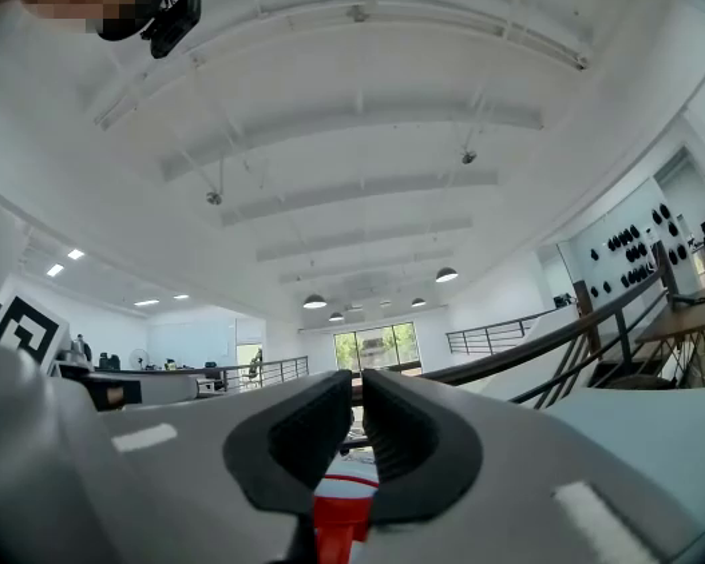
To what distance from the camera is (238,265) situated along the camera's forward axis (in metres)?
4.392

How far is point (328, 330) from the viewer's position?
7881mm

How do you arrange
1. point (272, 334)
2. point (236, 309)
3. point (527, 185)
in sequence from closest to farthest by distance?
point (527, 185)
point (236, 309)
point (272, 334)

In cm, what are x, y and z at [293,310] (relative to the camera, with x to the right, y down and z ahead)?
(-218.3, 108.0, 737.4)

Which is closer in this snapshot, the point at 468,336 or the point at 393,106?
the point at 393,106

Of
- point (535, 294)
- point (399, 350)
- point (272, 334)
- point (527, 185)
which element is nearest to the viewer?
point (527, 185)

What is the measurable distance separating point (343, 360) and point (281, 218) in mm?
5881

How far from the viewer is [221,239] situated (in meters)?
3.773

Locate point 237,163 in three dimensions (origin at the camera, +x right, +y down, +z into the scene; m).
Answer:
(-1.720, -1.733, 2.497)

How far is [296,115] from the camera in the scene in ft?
6.655

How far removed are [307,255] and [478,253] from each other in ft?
15.674

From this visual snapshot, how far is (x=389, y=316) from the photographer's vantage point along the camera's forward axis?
775.5 cm

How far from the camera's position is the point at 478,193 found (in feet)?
12.765

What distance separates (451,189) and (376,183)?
1.636 m

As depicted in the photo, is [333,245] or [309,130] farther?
[333,245]

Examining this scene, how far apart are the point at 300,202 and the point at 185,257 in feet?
7.517

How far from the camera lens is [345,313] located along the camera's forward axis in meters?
7.698

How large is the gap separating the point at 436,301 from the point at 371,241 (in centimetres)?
444.9

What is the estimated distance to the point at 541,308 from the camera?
10.885ft

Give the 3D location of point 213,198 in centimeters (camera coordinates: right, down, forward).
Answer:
(-168.9, -98.9, 206.0)

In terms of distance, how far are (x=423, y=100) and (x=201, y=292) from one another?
4.787 meters

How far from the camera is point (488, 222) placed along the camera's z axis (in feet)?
14.465

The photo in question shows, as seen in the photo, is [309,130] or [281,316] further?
[281,316]
